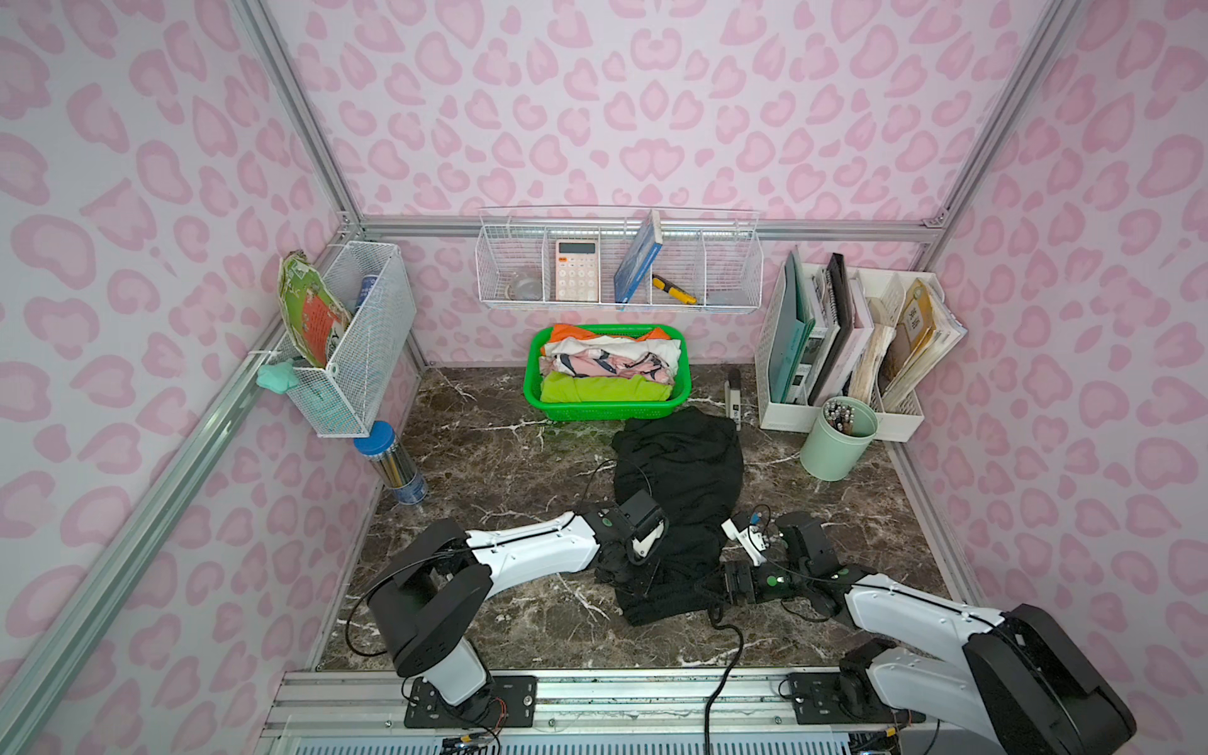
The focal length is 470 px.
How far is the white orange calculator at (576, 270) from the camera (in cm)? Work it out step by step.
Endpoints: (576, 239), (576, 302)
Actual size: about 12.8 cm
Size in pixels = 302 - 239 = 63 px
Distance from the camera = focal length * actual size / size in pixels = 470 * 12.8 / 63 = 95.5 cm
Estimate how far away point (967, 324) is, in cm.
93.2
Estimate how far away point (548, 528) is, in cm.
57.2
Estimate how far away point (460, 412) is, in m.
1.142
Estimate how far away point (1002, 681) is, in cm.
42.2
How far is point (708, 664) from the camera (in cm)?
78.8
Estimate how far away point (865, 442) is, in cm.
91.2
